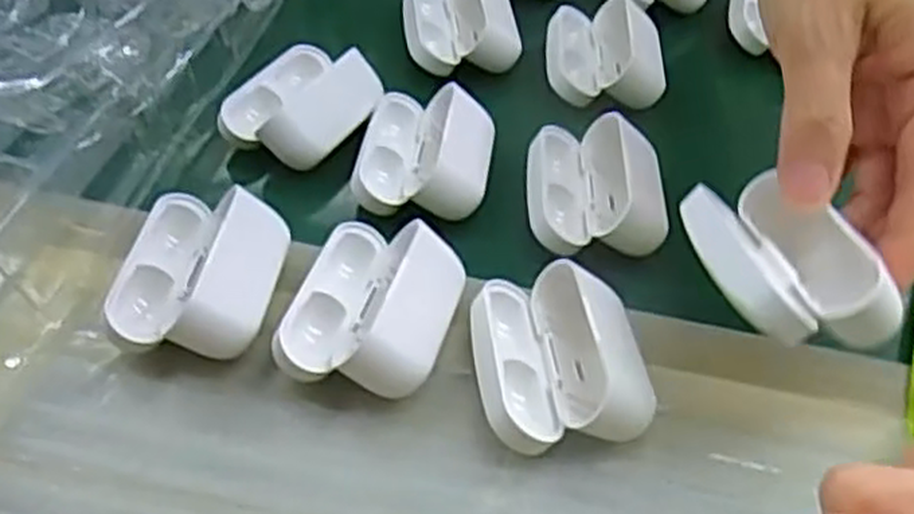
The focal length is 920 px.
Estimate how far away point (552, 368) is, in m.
0.285
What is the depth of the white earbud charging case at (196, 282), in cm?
31.8
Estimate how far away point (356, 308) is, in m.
0.297
